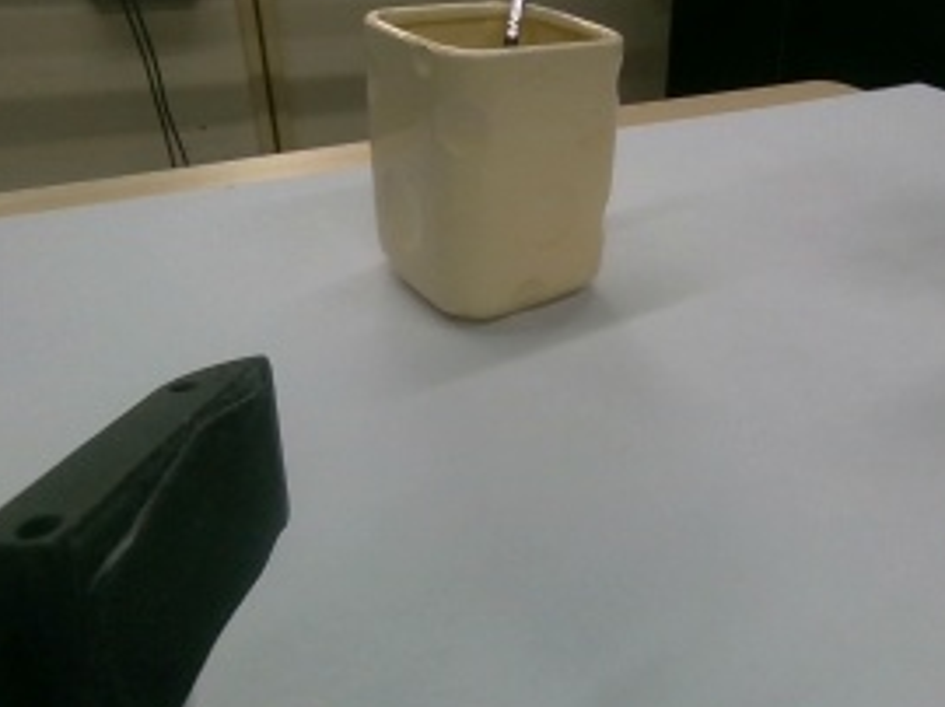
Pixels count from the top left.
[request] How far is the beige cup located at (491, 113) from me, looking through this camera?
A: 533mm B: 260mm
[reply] B: 260mm
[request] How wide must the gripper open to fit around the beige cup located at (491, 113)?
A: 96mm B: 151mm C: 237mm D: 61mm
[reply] A: 96mm
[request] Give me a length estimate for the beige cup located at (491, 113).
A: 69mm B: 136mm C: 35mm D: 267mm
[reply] B: 136mm
